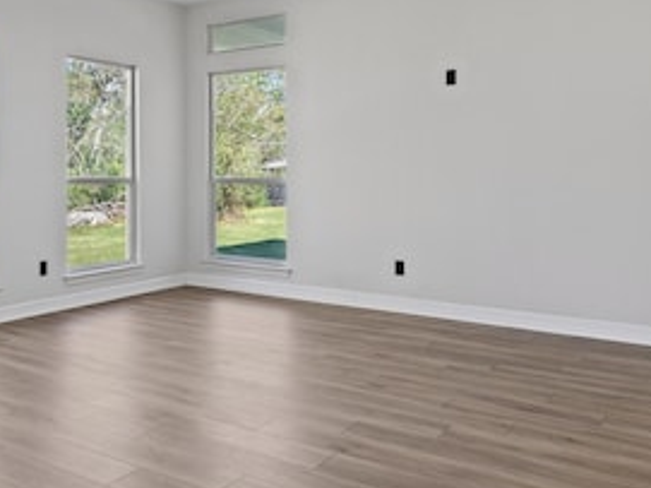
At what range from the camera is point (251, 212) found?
21.9 feet

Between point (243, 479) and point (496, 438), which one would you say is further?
point (496, 438)

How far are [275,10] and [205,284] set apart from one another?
2.61 meters

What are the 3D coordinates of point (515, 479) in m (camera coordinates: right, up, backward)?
(0.63, -0.82, -2.84)

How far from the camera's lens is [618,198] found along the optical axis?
5.27 m

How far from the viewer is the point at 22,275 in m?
5.09

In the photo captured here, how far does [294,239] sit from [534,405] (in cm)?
302

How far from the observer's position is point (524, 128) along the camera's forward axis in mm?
5475

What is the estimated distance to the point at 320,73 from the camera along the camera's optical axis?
611 cm

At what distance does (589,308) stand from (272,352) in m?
2.26

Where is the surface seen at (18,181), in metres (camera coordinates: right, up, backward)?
(-2.27, 0.45, -4.98)

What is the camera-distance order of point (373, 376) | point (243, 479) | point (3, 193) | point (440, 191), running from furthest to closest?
1. point (440, 191)
2. point (3, 193)
3. point (373, 376)
4. point (243, 479)

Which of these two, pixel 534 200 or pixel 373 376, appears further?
pixel 534 200

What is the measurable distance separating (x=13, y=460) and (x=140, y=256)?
3804 millimetres

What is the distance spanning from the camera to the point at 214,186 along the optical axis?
22.3 ft

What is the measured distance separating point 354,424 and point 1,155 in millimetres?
3196

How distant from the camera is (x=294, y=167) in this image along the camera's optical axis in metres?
6.34

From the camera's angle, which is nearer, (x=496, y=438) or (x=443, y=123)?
(x=496, y=438)

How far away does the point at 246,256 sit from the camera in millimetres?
6738

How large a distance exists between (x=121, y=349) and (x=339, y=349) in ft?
4.43

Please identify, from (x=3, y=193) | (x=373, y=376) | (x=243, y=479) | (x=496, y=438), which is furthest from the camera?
(x=3, y=193)

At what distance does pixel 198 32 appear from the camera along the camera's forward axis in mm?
6607

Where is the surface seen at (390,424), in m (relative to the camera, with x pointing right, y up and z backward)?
(0.25, -0.77, -3.33)
